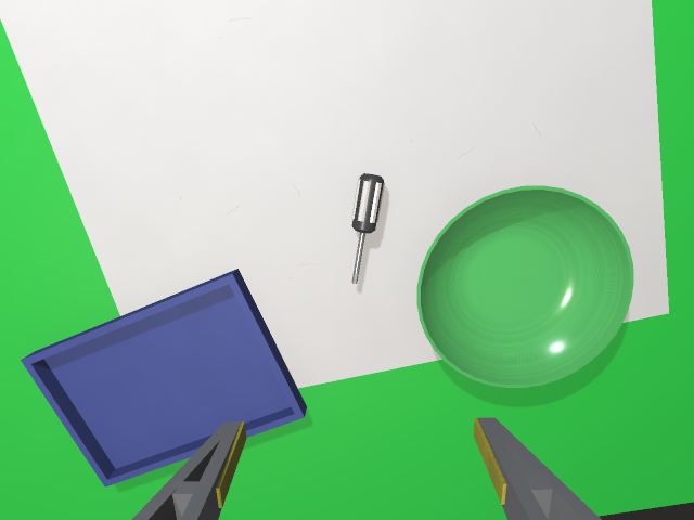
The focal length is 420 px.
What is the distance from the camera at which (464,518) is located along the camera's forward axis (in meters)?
0.45

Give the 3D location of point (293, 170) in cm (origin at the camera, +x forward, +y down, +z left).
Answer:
(35.9, -7.7, 4.6)

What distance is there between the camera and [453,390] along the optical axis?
1.338ft

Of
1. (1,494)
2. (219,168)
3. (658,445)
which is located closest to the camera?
(219,168)

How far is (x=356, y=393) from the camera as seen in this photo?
0.41m

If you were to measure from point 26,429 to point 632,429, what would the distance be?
61.7 centimetres

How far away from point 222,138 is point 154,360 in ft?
0.73

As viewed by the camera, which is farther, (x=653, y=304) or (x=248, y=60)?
(x=653, y=304)

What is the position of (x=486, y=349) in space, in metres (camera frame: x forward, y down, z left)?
(0.380, 0.081, -0.127)

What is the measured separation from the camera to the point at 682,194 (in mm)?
354

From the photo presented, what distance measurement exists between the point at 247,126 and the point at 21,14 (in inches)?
7.76

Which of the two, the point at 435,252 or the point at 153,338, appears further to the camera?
the point at 153,338

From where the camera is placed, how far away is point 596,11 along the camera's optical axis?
321 mm

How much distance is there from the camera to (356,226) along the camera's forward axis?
13.79 inches

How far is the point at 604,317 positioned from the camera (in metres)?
0.35

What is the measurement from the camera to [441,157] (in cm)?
35.2

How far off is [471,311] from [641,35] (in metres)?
0.26
